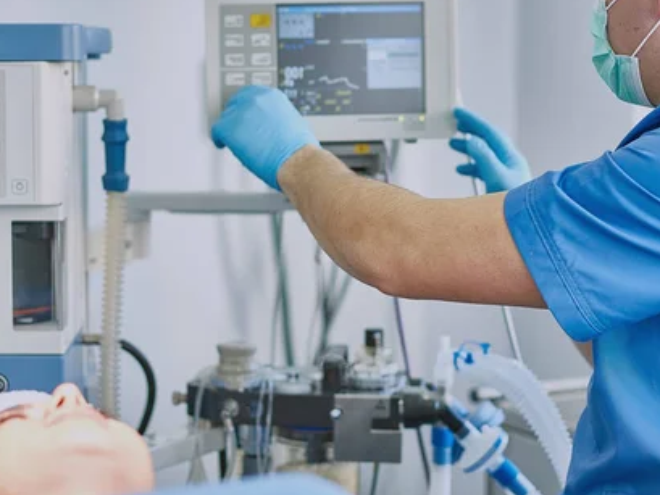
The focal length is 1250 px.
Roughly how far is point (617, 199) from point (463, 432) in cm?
80

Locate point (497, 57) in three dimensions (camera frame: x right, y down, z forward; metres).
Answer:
(0.43, -0.48, 3.16)

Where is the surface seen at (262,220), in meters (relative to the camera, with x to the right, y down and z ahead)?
(-0.16, -0.07, 3.01)

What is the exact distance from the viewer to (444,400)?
2.01 metres

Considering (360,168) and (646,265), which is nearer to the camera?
(646,265)

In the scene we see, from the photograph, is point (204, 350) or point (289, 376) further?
point (204, 350)

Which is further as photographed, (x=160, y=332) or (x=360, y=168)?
(x=160, y=332)

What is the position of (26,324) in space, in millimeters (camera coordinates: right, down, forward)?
(-439, 112, 1805)

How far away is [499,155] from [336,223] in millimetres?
649

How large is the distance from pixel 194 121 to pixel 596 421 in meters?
1.61

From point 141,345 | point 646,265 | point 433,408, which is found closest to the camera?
point 646,265

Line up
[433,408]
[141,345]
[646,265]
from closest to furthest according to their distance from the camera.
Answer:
[646,265] → [433,408] → [141,345]

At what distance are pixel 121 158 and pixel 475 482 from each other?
151cm

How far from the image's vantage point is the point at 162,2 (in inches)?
110

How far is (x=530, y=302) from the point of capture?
1.38 metres

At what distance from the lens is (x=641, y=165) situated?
1303 millimetres

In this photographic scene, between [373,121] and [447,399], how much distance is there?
1.61 feet

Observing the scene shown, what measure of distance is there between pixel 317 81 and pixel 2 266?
0.66 metres

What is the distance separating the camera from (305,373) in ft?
6.93

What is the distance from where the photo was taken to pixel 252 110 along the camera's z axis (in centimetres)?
186

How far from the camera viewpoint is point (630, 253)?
1318mm

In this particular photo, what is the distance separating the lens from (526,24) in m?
3.13

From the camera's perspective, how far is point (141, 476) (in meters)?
1.00
